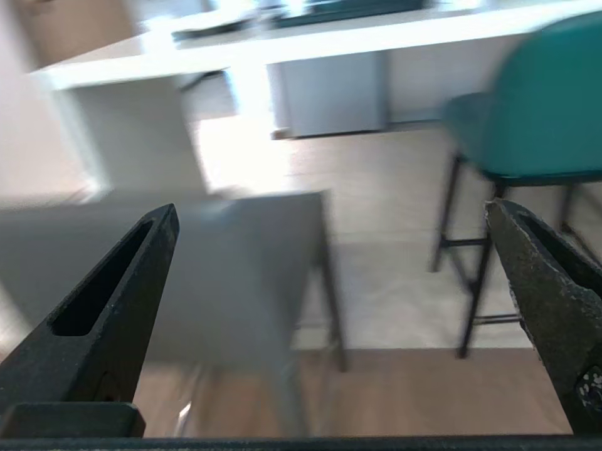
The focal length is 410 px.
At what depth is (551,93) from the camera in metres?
0.673

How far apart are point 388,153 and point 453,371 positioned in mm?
1388

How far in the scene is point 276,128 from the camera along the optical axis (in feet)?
8.699

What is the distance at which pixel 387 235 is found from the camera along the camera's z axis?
161.2cm

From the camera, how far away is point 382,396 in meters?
1.045

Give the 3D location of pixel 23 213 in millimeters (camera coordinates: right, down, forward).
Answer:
(-285, -12, 414)

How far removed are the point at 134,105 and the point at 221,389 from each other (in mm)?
847

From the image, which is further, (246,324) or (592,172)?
(592,172)

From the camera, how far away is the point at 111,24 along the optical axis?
9.356 ft

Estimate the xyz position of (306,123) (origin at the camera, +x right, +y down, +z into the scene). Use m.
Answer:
(0.036, -0.651, 2.584)

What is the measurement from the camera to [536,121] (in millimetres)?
710

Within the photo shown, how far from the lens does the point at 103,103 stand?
3.366 feet

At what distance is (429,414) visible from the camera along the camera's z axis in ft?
3.232

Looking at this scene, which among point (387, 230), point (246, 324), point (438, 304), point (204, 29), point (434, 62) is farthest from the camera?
point (434, 62)

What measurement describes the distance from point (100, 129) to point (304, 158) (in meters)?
1.436

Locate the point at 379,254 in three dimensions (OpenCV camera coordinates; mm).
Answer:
(295, 107, 1525)

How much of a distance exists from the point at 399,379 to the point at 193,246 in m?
0.866

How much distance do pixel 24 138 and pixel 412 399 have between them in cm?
213.3

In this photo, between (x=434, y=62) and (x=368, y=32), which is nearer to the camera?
(x=368, y=32)

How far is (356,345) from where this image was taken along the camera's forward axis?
1.195 metres

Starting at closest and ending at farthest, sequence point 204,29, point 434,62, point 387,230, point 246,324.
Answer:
point 246,324, point 204,29, point 387,230, point 434,62

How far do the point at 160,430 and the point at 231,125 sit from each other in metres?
2.358

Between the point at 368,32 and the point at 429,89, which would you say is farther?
the point at 429,89
